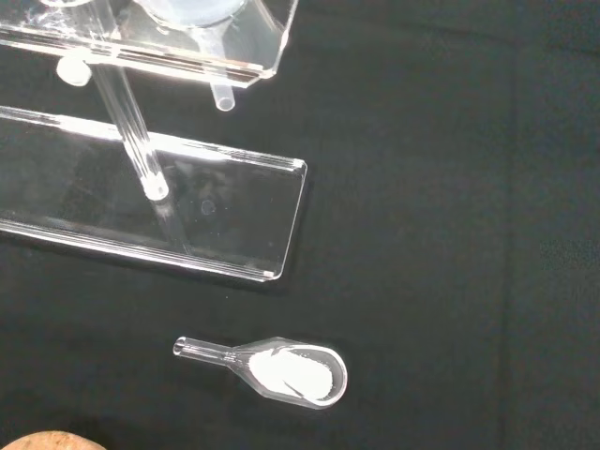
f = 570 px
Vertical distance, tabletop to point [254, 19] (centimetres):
18.7
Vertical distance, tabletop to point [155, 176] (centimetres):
3.0
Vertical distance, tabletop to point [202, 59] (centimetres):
18.4
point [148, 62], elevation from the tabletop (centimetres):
17.9
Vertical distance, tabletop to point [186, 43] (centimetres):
18.5
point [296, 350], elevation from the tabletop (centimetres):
1.5
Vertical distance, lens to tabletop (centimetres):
35.5
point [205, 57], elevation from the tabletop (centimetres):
18.4
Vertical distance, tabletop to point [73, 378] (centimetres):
0.0
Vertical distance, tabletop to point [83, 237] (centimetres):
0.0
